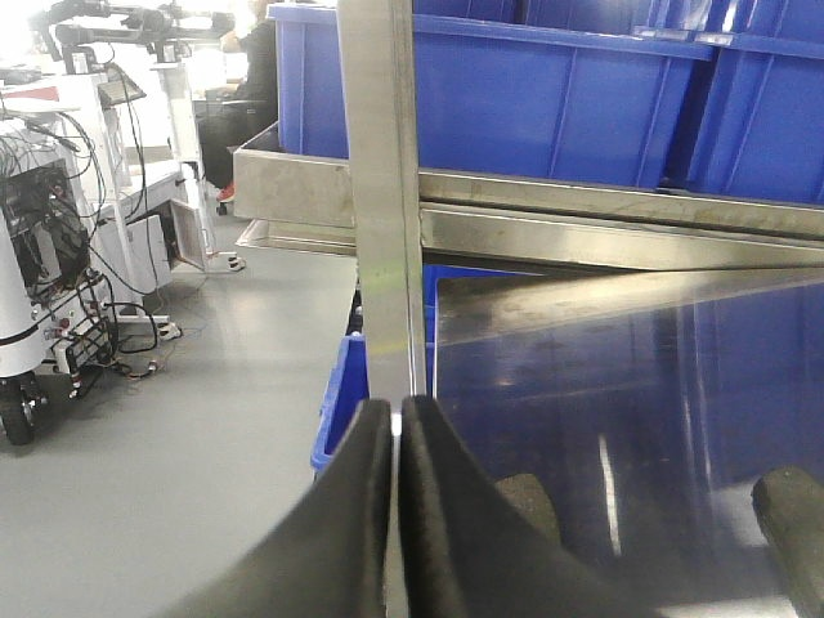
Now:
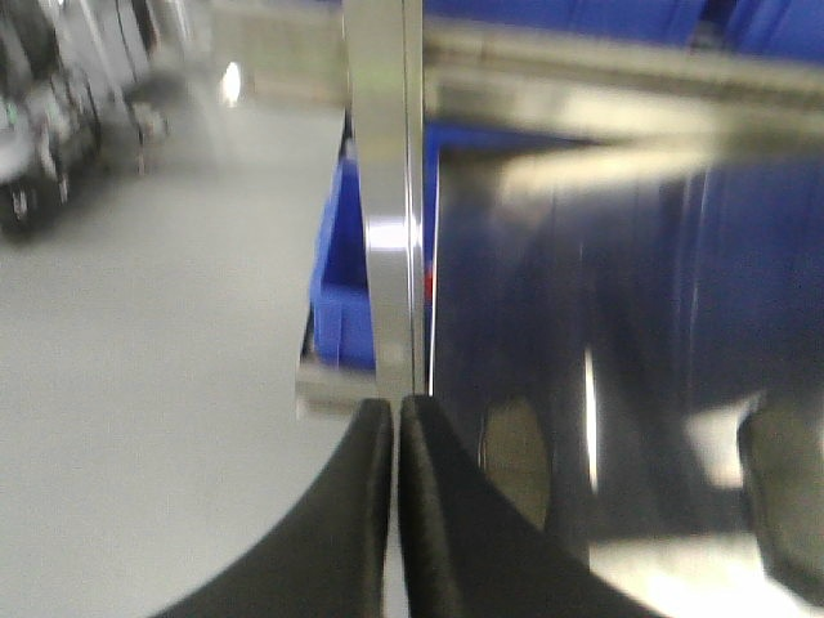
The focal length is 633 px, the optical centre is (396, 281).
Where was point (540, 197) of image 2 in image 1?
[534, 314]
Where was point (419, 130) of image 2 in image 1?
[416, 265]
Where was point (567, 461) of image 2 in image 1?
[581, 530]
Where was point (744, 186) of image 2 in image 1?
[730, 298]
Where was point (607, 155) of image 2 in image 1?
[595, 279]
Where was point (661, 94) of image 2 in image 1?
[637, 227]
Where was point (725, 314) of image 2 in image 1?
[730, 397]
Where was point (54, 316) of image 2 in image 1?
[46, 518]
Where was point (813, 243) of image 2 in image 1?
[806, 339]
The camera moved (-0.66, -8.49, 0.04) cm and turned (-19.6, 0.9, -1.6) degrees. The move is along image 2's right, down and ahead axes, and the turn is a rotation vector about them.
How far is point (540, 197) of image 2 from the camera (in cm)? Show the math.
Match in image 1: (534, 314)
Lens distortion: small
Corrected for the turn = (534, 314) rotated by (19.6, -0.9, 1.6) degrees = (531, 96)
Parallax in y = 96 − 197 = -101 px
Pixels from centre = 96 − 281 = -185 px
Depth = (focal length × move down − pixels from centre × move ahead) ÷ parallax = (633 × (-8.49) − (-185) × 0.04) ÷ (-101) = (-5374.17 − (-7.4)) ÷ (-101) = -5366.77 ÷ (-101) = 53.1 cm
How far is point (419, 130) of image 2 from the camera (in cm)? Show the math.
Match in image 1: (416, 265)
Lens distortion: small
Corrected for the turn = (416, 265) rotated by (19.6, -0.9, 1.6) degrees = (411, 38)
Parallax in y = 38 − 130 = -92 px
Pixels from centre = 38 − 281 = -243 px
Depth = (focal length × move down − pixels from centre × move ahead) ÷ parallax = (633 × (-8.49) − (-243) × 0.04) ÷ (-92) = (-5374.17 − (-9.72)) ÷ (-92) = -5364.45 ÷ (-92) = 58.3 cm
